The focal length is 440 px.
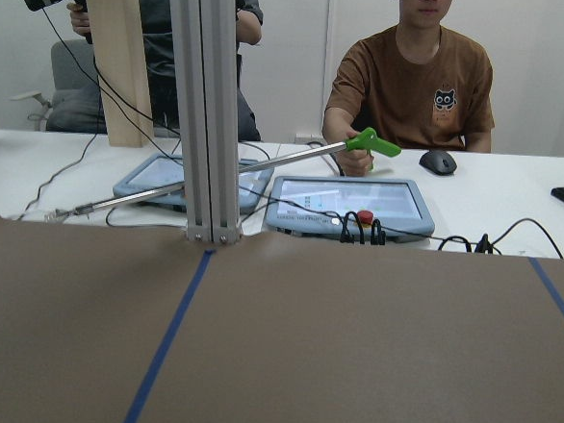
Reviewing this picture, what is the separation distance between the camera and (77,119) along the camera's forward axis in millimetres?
1353

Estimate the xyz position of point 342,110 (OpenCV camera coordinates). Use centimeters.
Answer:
(17.5, -29.6, 129.6)

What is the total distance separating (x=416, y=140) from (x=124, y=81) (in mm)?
873

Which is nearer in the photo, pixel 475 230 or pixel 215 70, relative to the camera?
pixel 215 70

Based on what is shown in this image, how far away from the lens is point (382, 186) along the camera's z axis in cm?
92.6

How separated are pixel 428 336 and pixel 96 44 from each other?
1.050m

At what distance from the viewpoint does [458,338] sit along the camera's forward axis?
0.431m

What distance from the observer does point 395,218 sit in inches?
31.45

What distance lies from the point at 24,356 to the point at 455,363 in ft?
1.275

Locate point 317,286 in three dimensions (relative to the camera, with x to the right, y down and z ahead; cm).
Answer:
(3.9, 8.5, 49.9)

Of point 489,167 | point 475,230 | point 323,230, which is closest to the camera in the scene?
point 323,230

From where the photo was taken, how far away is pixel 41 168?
1064 mm

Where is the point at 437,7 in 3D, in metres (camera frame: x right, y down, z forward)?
(0.426, -0.561, 1.215)

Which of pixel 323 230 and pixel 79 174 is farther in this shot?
pixel 79 174

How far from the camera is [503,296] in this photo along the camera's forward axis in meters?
0.490

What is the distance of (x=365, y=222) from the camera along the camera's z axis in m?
0.760

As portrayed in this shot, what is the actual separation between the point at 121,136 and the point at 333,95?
62.2cm

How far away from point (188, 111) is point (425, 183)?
2.236 feet

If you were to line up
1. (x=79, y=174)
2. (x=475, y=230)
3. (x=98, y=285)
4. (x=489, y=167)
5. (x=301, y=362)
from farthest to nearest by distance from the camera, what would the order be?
(x=489, y=167)
(x=79, y=174)
(x=475, y=230)
(x=98, y=285)
(x=301, y=362)

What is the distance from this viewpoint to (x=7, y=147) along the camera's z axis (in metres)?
1.189

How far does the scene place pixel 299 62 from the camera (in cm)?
234.3

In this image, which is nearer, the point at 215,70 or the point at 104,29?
the point at 215,70

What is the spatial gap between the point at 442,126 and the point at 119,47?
0.954 metres
